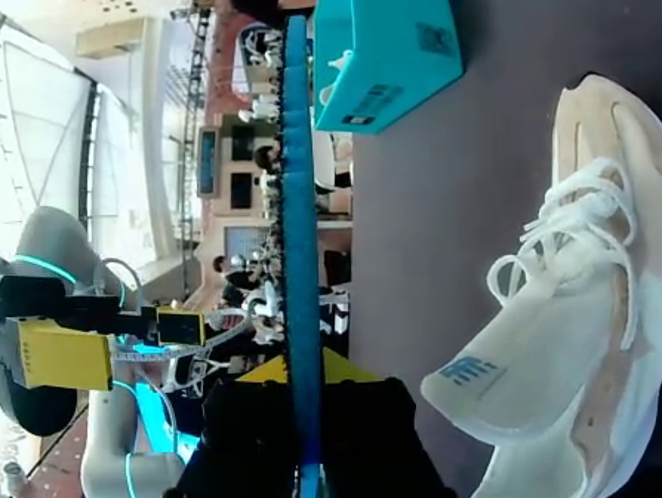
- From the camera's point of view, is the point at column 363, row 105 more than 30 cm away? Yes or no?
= yes
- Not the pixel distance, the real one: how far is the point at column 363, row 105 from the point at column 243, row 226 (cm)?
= 686
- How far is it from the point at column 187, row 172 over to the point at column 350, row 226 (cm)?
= 605
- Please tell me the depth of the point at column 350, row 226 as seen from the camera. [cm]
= 259
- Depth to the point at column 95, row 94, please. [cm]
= 576
